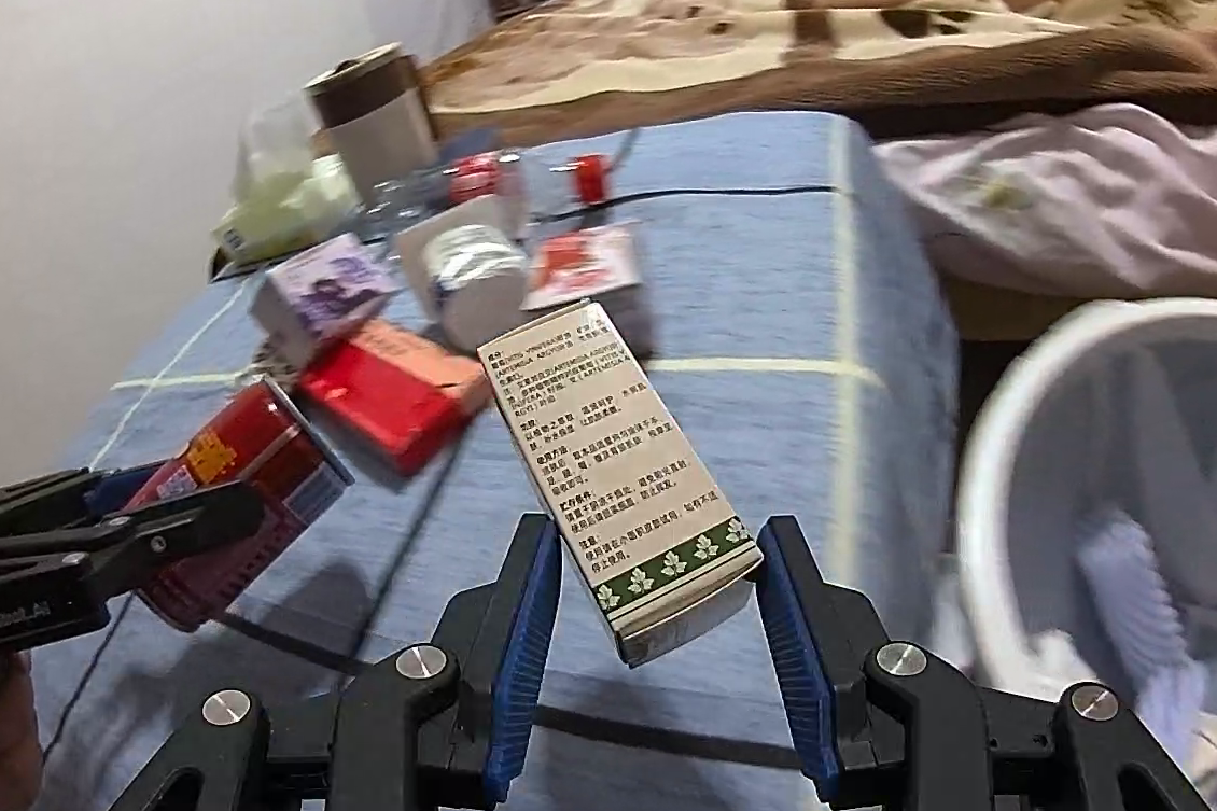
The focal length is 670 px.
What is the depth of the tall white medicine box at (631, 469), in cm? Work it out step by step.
Physical size ~ 3.0 cm
Edges: (547, 513), (688, 441)
Size in pixels = sqrt((688 - 547)**2 + (513 - 441)**2) = 158 px
Depth = focal length * physical size / size in pixels = 670 * 3.0 / 158 = 12.7 cm
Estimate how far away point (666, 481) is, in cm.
12.0
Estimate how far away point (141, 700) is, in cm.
19.8
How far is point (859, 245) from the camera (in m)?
0.328
